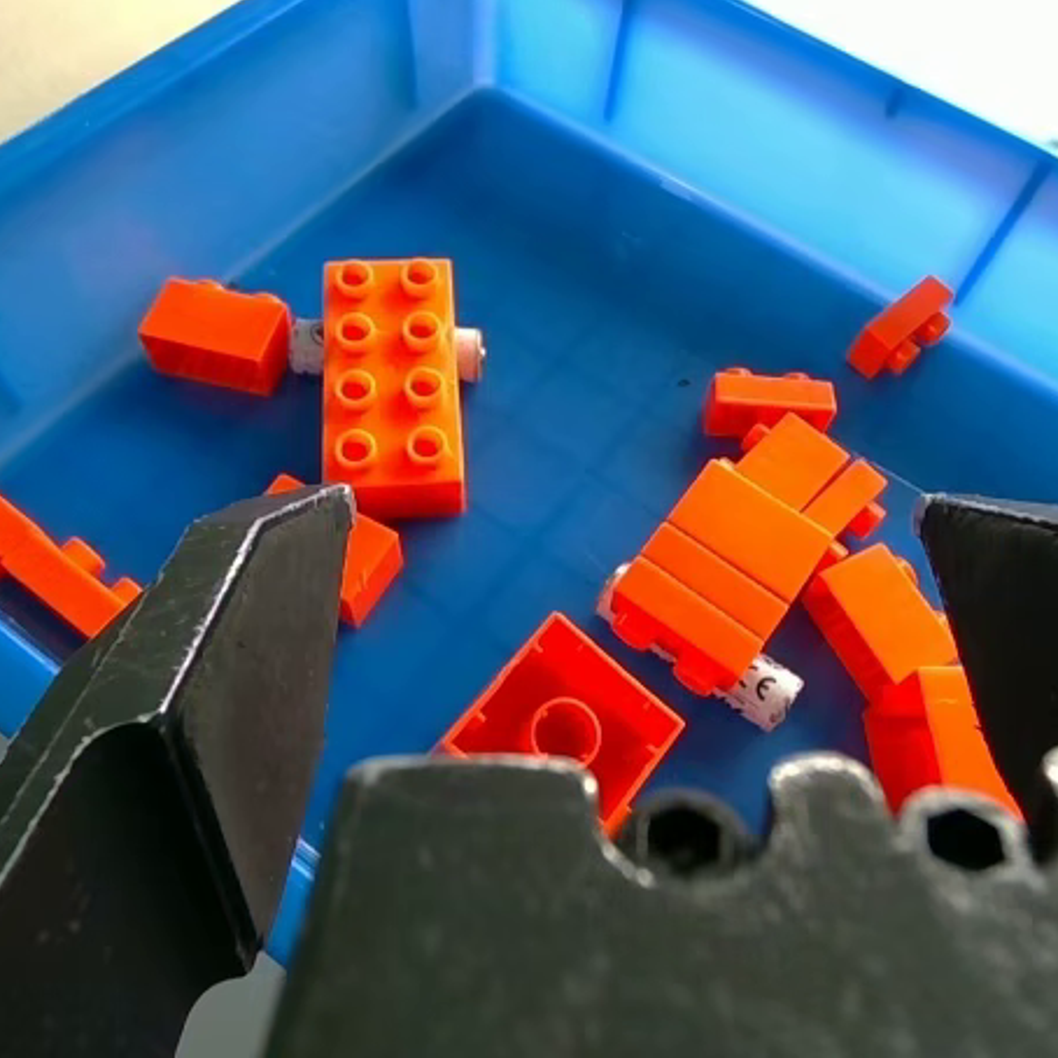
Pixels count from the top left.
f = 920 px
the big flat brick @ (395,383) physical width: 3 centimeters
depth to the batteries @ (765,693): 18 centimeters
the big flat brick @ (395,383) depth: 20 centimeters
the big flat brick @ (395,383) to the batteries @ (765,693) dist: 10 centimeters
